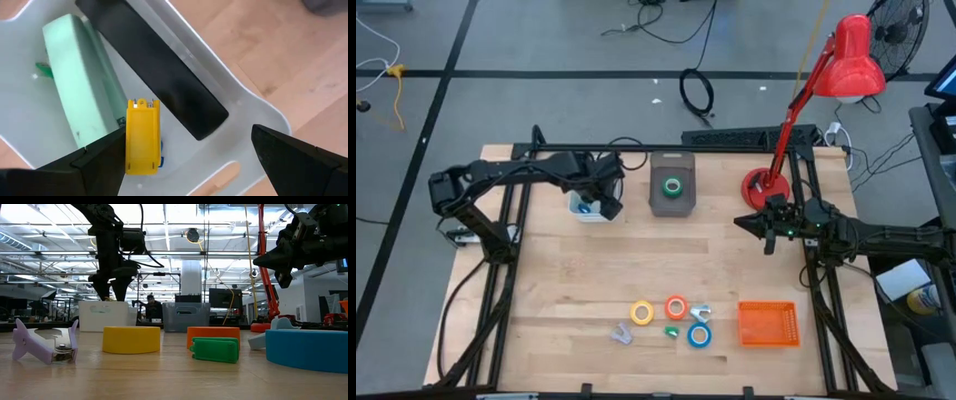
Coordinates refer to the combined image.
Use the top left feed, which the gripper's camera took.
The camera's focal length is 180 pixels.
axial distance tip to the white bin seen at (x=228, y=93) (inches) = 2.9
planar fingertip move to the white bin seen at (x=228, y=93) (inches; use signs: + is left and up) = -1.7, 0.1
